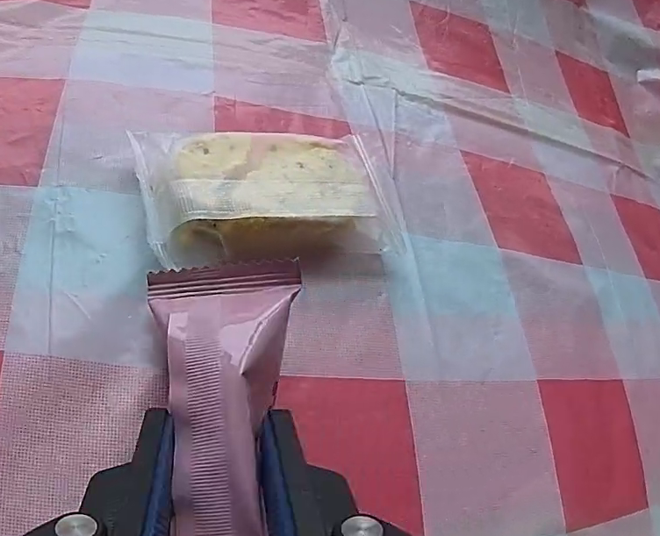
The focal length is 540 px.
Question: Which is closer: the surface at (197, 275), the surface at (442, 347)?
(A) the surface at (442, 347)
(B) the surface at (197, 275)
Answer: (B) the surface at (197, 275)

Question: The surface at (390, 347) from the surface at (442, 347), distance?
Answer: 2.0 cm

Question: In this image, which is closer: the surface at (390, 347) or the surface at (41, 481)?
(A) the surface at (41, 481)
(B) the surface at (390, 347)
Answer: (A) the surface at (41, 481)

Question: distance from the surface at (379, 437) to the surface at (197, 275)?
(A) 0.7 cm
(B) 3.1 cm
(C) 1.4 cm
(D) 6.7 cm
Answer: (D) 6.7 cm

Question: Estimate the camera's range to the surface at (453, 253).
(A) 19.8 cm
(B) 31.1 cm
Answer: (A) 19.8 cm

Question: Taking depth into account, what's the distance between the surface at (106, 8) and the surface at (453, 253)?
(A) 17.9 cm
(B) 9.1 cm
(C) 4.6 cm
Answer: (A) 17.9 cm

